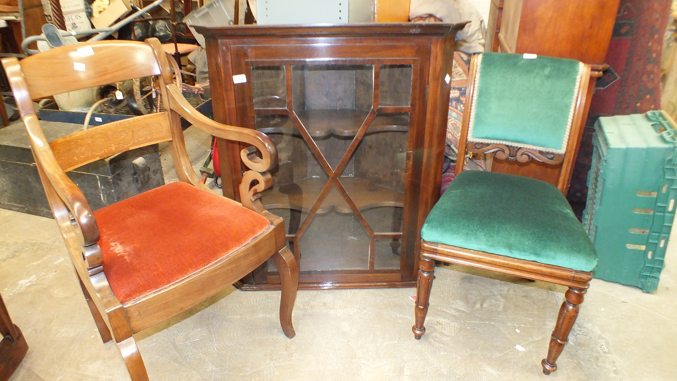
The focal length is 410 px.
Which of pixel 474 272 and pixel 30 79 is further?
pixel 474 272

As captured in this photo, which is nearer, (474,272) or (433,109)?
(433,109)

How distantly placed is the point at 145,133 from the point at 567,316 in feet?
4.74

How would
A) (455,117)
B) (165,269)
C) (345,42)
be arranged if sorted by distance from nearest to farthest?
1. (165,269)
2. (345,42)
3. (455,117)

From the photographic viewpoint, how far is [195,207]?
1280 mm

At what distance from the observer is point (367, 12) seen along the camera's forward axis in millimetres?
1514

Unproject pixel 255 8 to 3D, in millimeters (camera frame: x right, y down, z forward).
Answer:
(-308, -673, 1516)

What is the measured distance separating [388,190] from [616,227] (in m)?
0.96

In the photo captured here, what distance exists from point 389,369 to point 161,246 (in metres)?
0.84

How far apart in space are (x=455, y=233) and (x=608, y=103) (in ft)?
4.33

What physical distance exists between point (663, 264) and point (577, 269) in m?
0.90

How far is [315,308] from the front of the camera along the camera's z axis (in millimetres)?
1652

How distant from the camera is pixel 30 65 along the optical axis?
105 centimetres

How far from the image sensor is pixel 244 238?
1.17 meters

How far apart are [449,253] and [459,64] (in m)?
1.35

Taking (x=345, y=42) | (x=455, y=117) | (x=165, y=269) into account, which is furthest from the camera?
(x=455, y=117)

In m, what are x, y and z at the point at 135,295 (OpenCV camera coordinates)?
(-0.47, 0.24, 0.96)

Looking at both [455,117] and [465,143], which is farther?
[455,117]

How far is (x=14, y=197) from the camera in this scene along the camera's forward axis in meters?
2.35

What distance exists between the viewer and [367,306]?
166 centimetres

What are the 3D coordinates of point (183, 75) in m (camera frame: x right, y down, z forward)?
(-1.57, -1.16, 4.14)

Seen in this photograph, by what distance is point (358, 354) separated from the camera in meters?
1.44

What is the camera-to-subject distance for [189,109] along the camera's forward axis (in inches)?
52.2
